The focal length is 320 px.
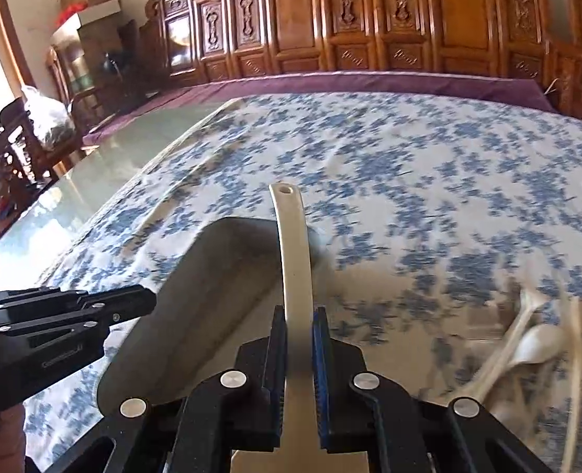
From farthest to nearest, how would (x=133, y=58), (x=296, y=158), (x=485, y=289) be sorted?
(x=133, y=58)
(x=296, y=158)
(x=485, y=289)

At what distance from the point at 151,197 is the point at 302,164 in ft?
0.804

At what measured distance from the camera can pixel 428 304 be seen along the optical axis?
9.78 inches

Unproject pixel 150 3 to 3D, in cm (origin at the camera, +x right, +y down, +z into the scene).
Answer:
(-83.8, -137.1, 140.0)

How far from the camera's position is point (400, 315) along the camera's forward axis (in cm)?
24.8

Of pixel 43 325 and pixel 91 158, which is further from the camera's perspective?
pixel 91 158

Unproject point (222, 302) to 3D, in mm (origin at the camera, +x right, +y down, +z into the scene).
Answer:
(-65, 62, 294)

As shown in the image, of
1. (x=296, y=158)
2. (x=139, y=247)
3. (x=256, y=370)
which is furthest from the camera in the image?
(x=296, y=158)

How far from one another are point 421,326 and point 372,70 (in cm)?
117.7

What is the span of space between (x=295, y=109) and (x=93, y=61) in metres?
1.616

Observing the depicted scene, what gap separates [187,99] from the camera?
4.407 feet

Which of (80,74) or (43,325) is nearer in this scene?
(43,325)

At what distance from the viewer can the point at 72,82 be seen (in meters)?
1.426

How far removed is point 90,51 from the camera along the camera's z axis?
1.387 m

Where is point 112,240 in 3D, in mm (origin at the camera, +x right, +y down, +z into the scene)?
(-261, 6, 419)

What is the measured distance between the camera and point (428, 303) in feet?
0.818

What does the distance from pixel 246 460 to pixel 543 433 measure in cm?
21.3

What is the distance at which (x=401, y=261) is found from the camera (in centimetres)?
28.8

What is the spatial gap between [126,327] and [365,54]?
4.126 feet

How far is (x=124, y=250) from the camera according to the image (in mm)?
390

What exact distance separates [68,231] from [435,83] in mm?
1114

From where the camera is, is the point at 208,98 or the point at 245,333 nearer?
the point at 245,333

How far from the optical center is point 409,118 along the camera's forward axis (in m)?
0.506
